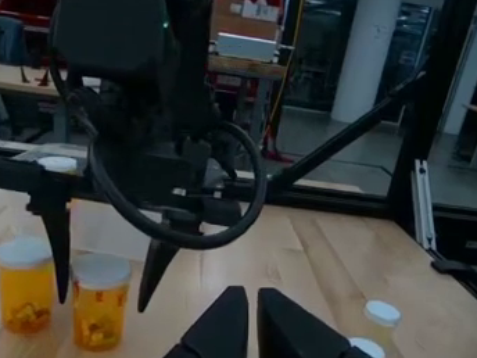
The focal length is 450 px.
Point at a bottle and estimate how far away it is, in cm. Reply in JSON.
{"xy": [101, 300], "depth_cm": 33.9}
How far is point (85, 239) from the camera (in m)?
0.519
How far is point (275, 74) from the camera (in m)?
2.221
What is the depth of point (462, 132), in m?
4.750
